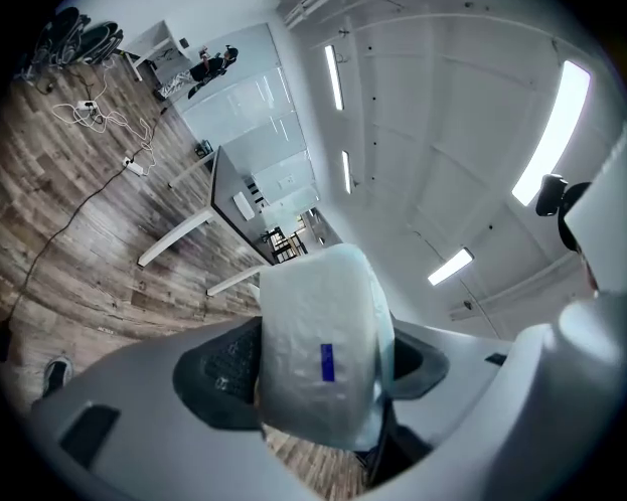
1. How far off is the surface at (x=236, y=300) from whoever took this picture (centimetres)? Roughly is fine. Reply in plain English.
The range from the camera to the surface at (x=236, y=300) is 166cm.
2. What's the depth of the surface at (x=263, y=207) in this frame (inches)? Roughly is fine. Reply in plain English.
The distance between the lens and the surface at (x=263, y=207) is 169in.
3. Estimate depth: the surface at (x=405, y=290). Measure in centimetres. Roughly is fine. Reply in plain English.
In this image, the depth of the surface at (x=405, y=290) is roughly 365cm.
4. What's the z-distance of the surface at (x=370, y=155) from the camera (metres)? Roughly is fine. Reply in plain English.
The surface at (x=370, y=155) has a depth from the camera of 3.32m.
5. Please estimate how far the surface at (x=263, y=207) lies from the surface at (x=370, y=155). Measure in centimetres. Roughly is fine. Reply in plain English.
The surface at (x=370, y=155) lies at a distance from the surface at (x=263, y=207) of about 331cm.
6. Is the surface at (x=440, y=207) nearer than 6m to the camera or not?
yes
